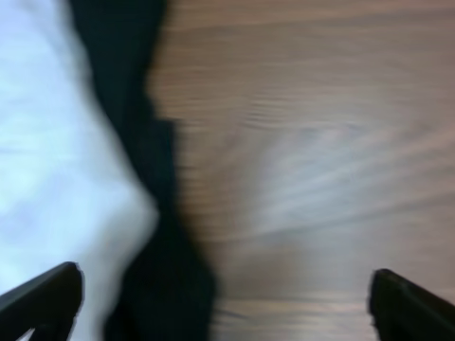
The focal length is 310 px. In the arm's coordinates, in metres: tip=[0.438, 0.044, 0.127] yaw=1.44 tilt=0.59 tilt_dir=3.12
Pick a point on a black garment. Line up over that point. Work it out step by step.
Black garment: at (167, 293)
Going straight down, the gripper lands at: (239, 241)
Offset right in the image: about -0.050 m
Offset up in the image: about -0.036 m
Image right, in the arm's axes = (cos(yaw), sin(yaw)) = (cos(1.44), sin(1.44)) = (0.130, 0.991)
Image up, in the arm's axes = (-sin(yaw), cos(yaw)) = (-0.991, 0.130)
Move = offset right * image right + offset up * image up = -0.050 * (0.130, 0.991) + (-0.036) * (-0.991, 0.130) = (0.029, -0.054) m
Target = tip + move = (0.438, 0.044) + (0.029, -0.054) = (0.467, -0.010) m
Length of the move = sqrt(0.029^2 + (-0.054)^2) = 0.061 m
Lined up before moving (within 0.02 m)? 0.061 >= 0.02, so no
